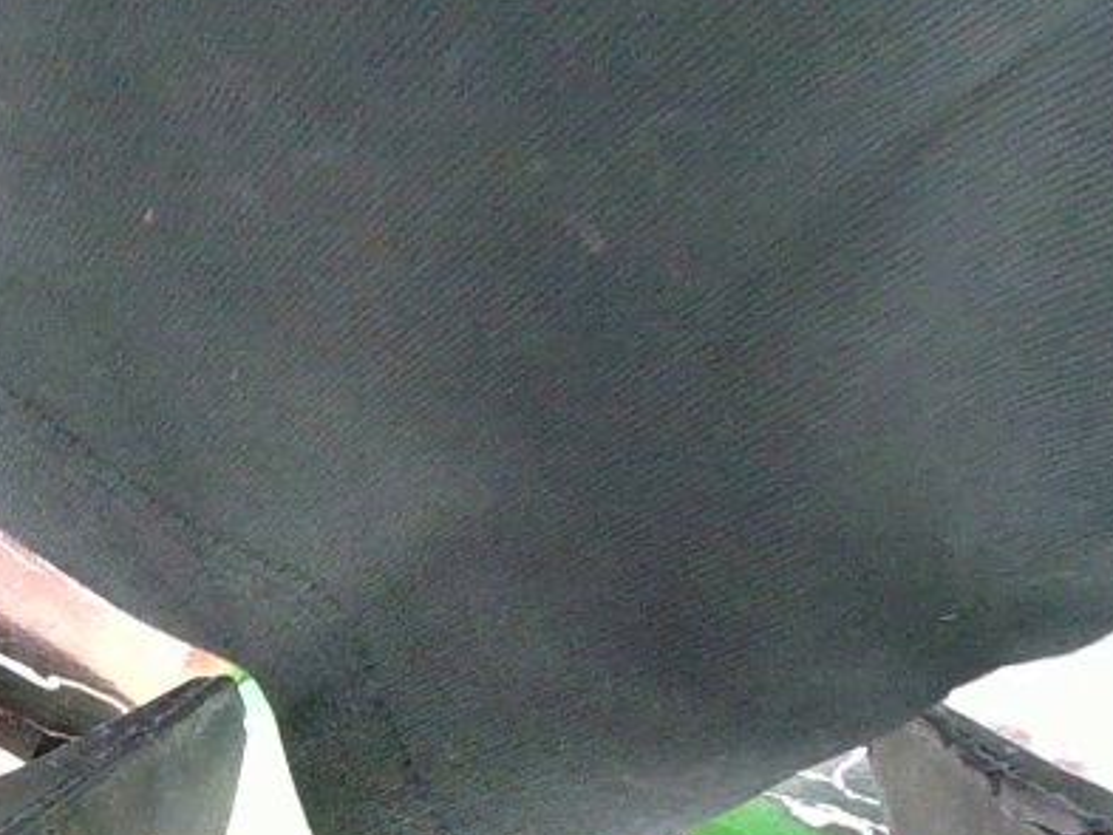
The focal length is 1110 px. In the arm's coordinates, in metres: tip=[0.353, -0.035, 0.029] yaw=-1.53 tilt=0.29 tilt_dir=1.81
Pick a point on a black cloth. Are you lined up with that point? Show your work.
Black cloth: at (627, 332)
Going straight down, the gripper lands at: (556, 711)
Offset right in the picture ≈ 0.002 m
Offset up in the picture ≈ 0.053 m
Picture right, in the arm's axes = (cos(yaw), sin(yaw)) = (cos(-1.53), sin(-1.53)) = (0.041, -0.999)
Picture up, in the arm's axes = (-sin(yaw), cos(yaw)) = (0.999, 0.041)
Move = offset right × picture right + offset up × picture up = 0.002 × (0.041, -0.999) + 0.053 × (0.999, 0.041) = (0.053, 0.000) m
Goal = tip + move = (0.353, -0.035) + (0.053, 0.000) = (0.406, -0.035) m
Length of the move = √(0.053² + 0.000²) = 0.053 m
Lined up (within 0.02 m)? 0.053 ≥ 0.02, so no
